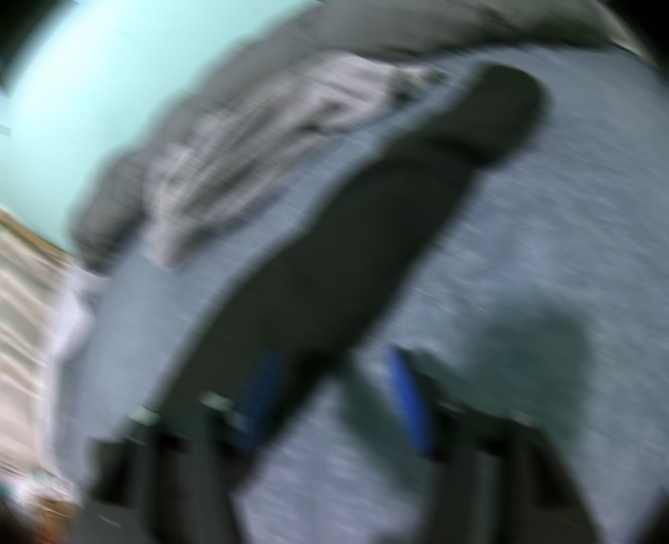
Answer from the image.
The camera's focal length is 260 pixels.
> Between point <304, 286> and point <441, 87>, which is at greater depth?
Point <441, 87>, I'd say.
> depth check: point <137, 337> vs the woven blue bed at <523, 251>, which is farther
Looks like point <137, 337>.
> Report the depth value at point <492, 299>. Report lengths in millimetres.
Point <492, 299> sits about 129 millimeters away.
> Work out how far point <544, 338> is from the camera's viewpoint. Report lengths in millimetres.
Its depth is about 104 millimeters.
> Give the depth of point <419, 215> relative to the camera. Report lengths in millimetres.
I'd say 154 millimeters.
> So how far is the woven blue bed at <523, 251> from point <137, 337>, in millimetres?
About 480 millimeters apart.
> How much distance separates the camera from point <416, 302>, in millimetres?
About 152 millimeters from the camera.
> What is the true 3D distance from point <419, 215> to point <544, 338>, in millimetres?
About 107 millimeters.
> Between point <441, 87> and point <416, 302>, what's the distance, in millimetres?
I'd say 310 millimeters.
